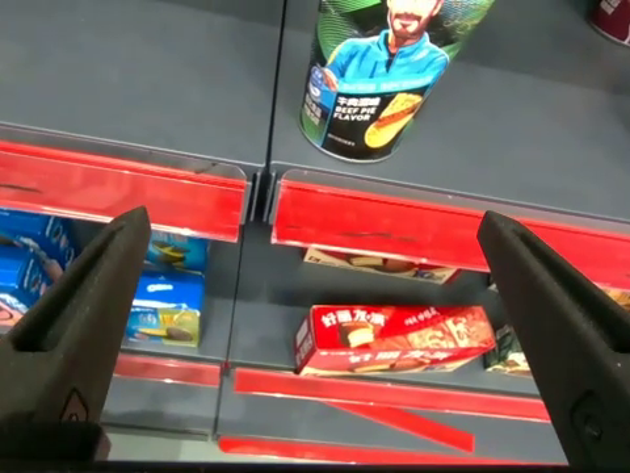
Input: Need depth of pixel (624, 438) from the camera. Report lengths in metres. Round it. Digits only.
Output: 0.07
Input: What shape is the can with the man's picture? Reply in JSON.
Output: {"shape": "cylinder"}
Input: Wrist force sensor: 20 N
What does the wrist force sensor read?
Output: The wrist force sensor reads 20 N.
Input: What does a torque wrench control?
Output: how tightly a bolt is turned
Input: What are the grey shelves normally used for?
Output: holding and displaying goods
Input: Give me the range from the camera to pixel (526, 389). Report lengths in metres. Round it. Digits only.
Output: 0.66
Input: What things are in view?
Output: shelves, red strips, a printed can, a red box, blue packages, gripper fingers
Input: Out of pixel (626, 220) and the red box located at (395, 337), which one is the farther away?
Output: red box located at (395, 337)
